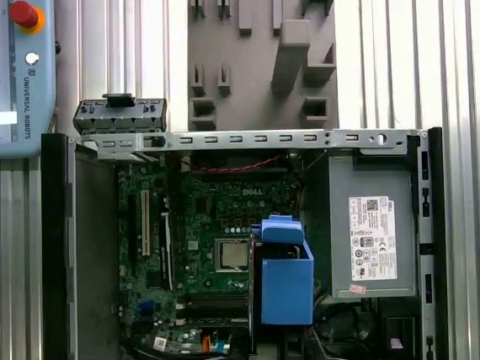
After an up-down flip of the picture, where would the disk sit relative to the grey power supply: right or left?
left
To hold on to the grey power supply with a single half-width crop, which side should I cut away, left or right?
left
